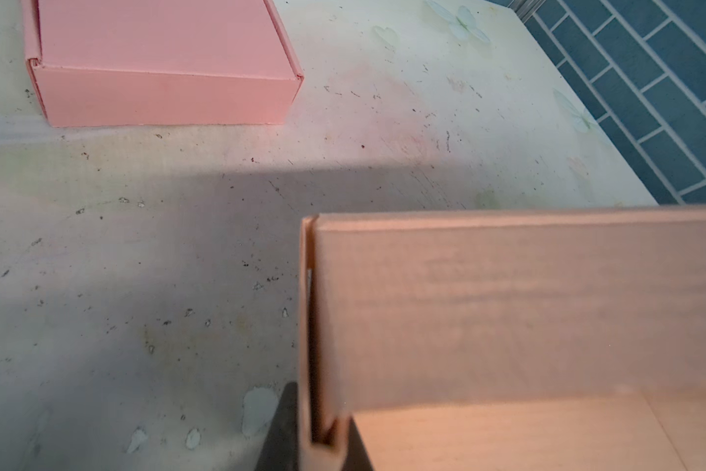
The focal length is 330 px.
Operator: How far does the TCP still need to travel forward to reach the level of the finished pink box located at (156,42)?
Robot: 15.4 cm
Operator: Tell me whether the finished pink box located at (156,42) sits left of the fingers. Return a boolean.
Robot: True
